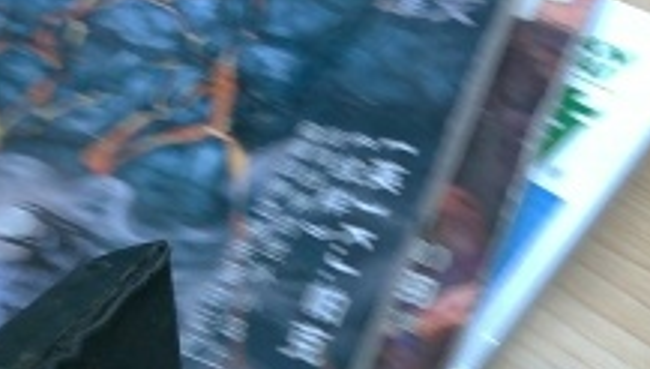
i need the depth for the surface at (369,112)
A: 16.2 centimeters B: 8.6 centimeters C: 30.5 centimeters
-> A
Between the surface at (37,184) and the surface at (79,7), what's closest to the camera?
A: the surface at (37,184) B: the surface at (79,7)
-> A
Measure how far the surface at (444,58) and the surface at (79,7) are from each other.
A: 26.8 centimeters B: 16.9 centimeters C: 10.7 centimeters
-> C
